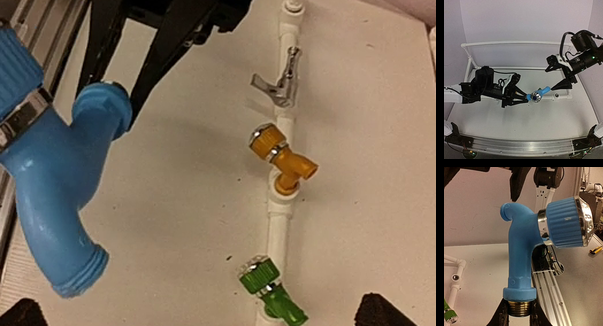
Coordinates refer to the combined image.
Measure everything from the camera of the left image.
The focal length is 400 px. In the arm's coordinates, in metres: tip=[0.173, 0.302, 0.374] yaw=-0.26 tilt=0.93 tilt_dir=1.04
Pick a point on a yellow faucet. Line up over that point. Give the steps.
Yellow faucet: at (284, 157)
Going straight down, the gripper lands at: (94, 294)
Error right in the picture ≈ 0.184 m
Error up in the picture ≈ 0.146 m
Picture right, in the arm's axes = (cos(yaw), sin(yaw)) = (cos(-0.26), sin(-0.26)) = (0.966, -0.257)
Picture up, in the arm's axes = (-sin(yaw), cos(yaw)) = (0.257, 0.966)
Move = error right × picture right + error up × picture up = 0.184 × (0.966, -0.257) + 0.146 × (0.257, 0.966) = (0.215, 0.094) m
New position = tip + move = (0.173, 0.302) + (0.215, 0.094) = (0.388, 0.396) m
Distance to move = √(0.215² + 0.094²) = 0.235 m
Lined up to begin with (within 0.02 m)? 0.235 ≥ 0.02, so no
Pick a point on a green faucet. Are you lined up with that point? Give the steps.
Green faucet: at (270, 291)
Going straight down, the gripper lands at: (94, 294)
Error right in the picture ≈ 0.158 m
Error up in the picture ≈ 0.005 m
Picture right, in the arm's axes = (cos(yaw), sin(yaw)) = (cos(-0.26), sin(-0.26)) = (0.966, -0.257)
Picture up, in the arm's axes = (-sin(yaw), cos(yaw)) = (0.257, 0.966)
Move = error right × picture right + error up × picture up = 0.158 × (0.966, -0.257) + 0.005 × (0.257, 0.966) = (0.154, -0.036) m
New position = tip + move = (0.173, 0.302) + (0.154, -0.036) = (0.327, 0.266) m
Distance to move = √(0.154² + (-0.036)²) = 0.158 m
Lined up (within 0.02 m)? 0.158 ≥ 0.02, so no
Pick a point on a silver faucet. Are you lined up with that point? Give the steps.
Silver faucet: at (283, 94)
Going straight down, the gripper lands at: (94, 294)
Error right in the picture ≈ 0.211 m
Error up in the picture ≈ 0.245 m
Picture right, in the arm's axes = (cos(yaw), sin(yaw)) = (cos(-0.26), sin(-0.26)) = (0.966, -0.257)
Picture up, in the arm's axes = (-sin(yaw), cos(yaw)) = (0.257, 0.966)
Move = error right × picture right + error up × picture up = 0.211 × (0.966, -0.257) + 0.245 × (0.257, 0.966) = (0.267, 0.182) m
New position = tip + move = (0.173, 0.302) + (0.267, 0.182) = (0.440, 0.484) m
Distance to move = √(0.267² + 0.182²) = 0.323 m
Lined up (within 0.02 m)? 0.323 ≥ 0.02, so no
